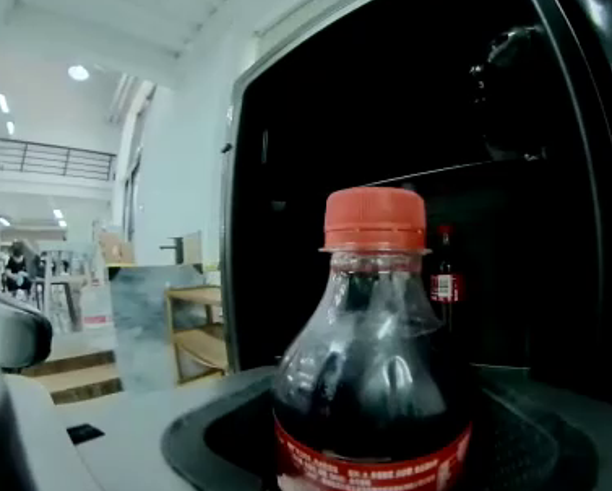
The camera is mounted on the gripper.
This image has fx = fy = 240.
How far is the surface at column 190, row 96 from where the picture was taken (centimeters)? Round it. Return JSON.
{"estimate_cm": 200}
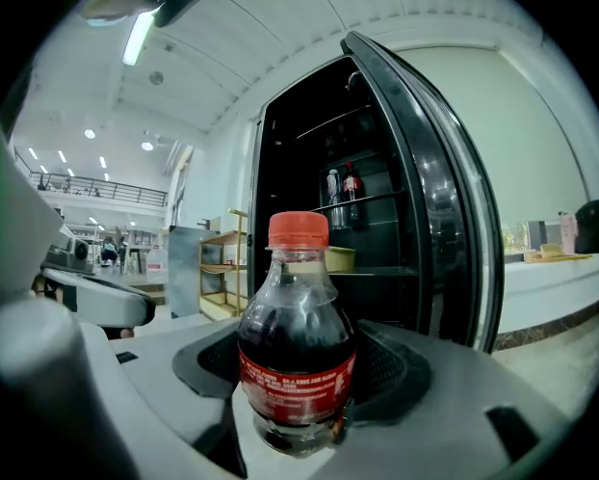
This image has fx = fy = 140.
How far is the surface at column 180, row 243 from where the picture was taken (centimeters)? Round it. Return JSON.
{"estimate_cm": 109}
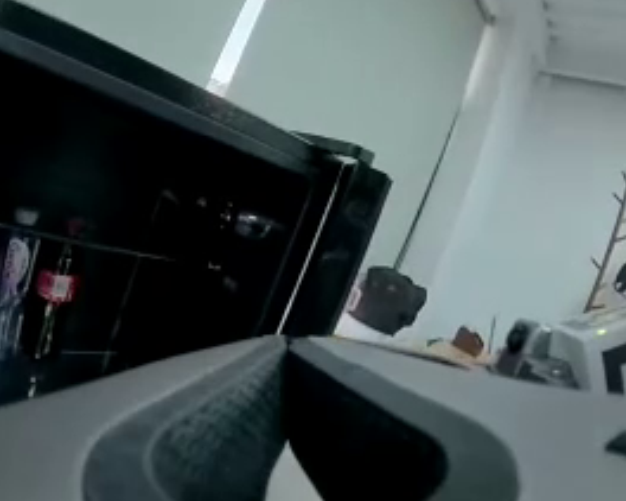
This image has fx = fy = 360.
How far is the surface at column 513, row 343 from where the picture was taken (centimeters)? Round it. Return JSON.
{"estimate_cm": 19}
